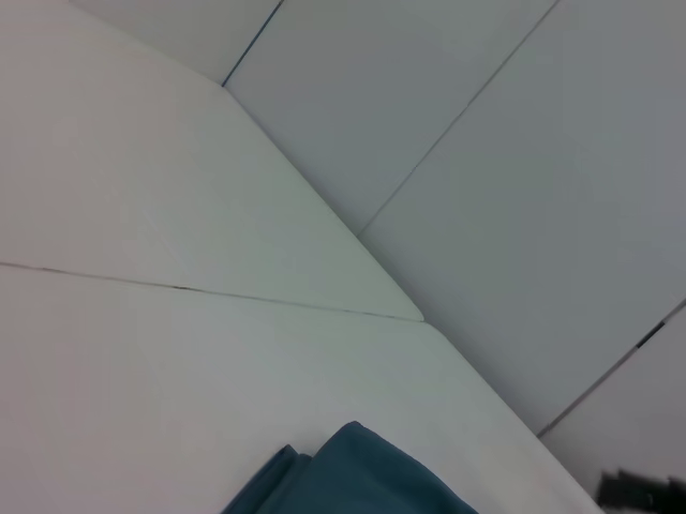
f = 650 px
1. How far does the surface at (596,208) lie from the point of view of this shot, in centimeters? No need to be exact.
Maybe 83 cm.
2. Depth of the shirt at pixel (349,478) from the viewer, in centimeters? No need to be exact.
About 43 cm from the camera.
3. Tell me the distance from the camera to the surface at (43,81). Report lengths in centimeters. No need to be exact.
About 64 cm from the camera.
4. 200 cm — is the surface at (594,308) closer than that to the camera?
yes
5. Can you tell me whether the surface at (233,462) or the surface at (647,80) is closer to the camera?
Pretty sure it's the surface at (233,462).
